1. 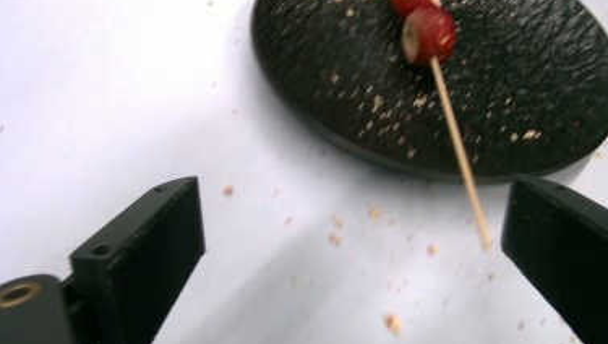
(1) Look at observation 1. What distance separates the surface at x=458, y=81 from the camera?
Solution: 19.5 cm.
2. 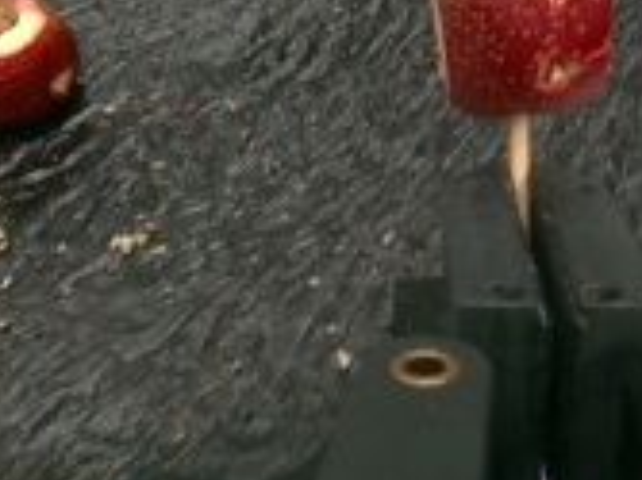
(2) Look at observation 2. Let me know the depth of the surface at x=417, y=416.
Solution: 6.6 cm.
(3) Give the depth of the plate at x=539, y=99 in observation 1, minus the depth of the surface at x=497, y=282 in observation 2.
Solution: 10.4 cm.
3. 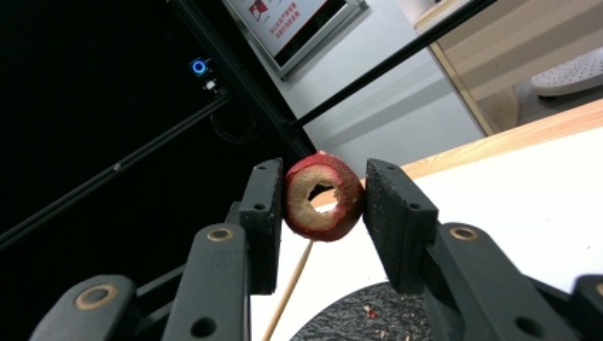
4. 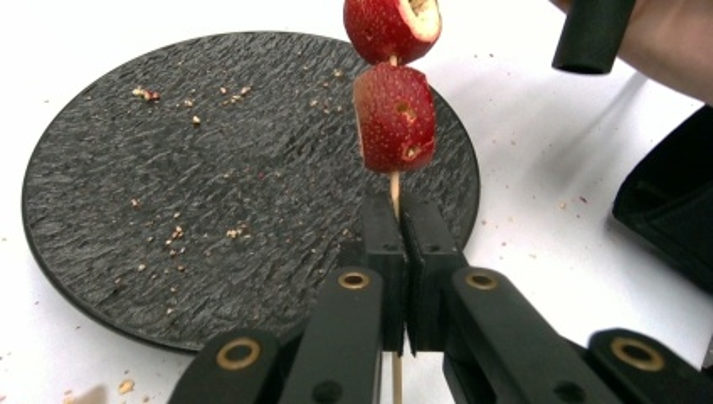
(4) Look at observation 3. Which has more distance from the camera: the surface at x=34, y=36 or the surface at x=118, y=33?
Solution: The surface at x=118, y=33.
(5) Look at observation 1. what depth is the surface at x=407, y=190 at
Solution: 16.8 cm.
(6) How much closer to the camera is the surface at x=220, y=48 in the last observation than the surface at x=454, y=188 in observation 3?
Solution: 11.7 cm.
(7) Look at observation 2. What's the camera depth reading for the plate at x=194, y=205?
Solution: 16.8 cm.
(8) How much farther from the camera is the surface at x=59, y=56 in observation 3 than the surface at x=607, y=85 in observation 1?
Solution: 102.9 cm.
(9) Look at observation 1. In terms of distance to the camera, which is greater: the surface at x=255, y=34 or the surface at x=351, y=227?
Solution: The surface at x=255, y=34.
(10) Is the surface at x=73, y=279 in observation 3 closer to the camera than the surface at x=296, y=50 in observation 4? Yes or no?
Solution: No.
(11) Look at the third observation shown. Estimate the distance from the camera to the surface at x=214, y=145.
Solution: 156.4 cm.
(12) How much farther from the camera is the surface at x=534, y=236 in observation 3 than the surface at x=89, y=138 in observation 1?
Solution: 4.8 cm.
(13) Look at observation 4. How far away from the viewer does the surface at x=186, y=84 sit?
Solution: 21.2 cm.
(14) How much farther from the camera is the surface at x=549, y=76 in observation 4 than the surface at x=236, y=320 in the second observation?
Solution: 14.1 cm.
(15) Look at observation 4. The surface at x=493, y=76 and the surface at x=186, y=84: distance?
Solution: 22.1 cm.
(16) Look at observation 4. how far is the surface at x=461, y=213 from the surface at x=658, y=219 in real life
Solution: 9.7 cm.
